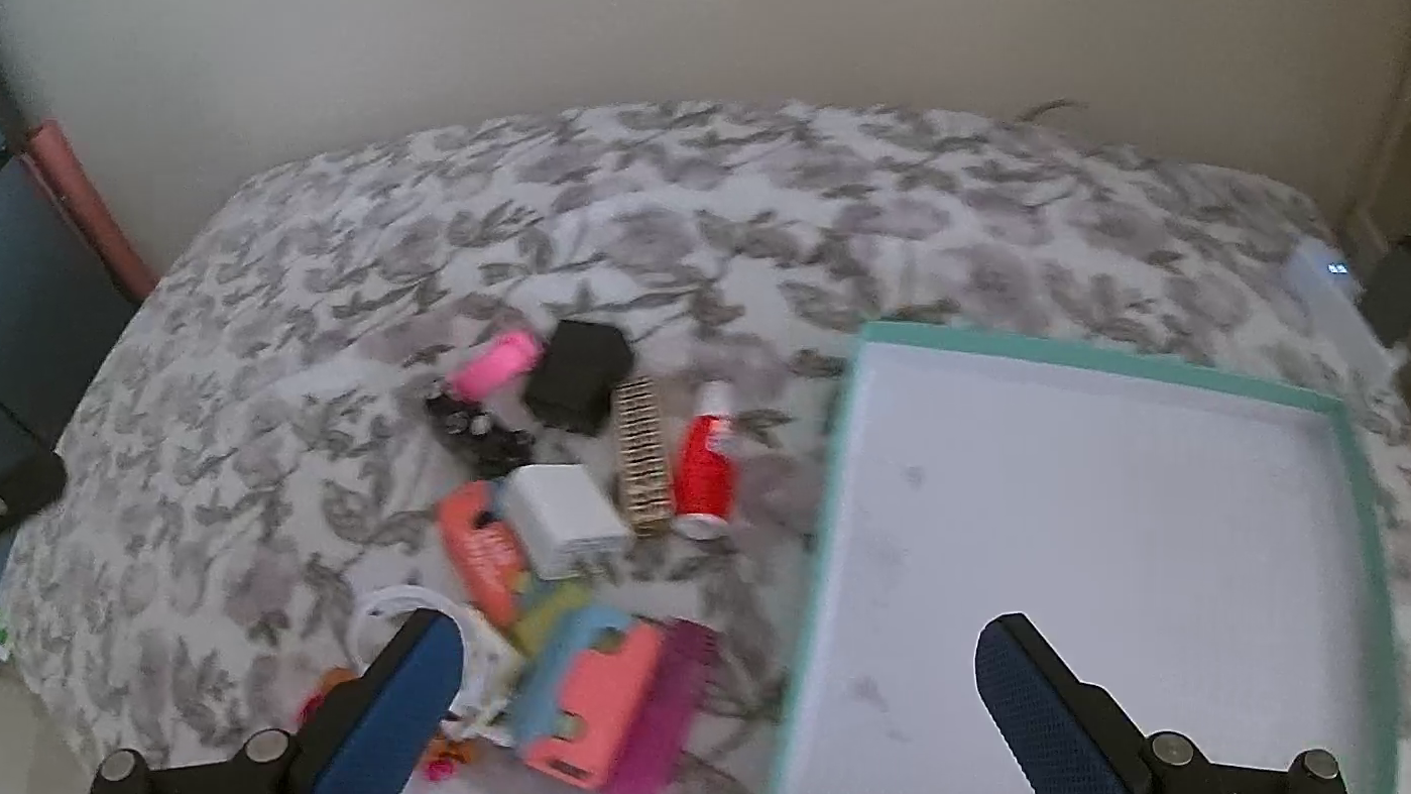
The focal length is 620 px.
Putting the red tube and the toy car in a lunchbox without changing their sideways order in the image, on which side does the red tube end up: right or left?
right
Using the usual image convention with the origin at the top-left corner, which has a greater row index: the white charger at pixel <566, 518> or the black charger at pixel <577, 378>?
the white charger
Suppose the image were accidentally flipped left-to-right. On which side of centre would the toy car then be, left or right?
right
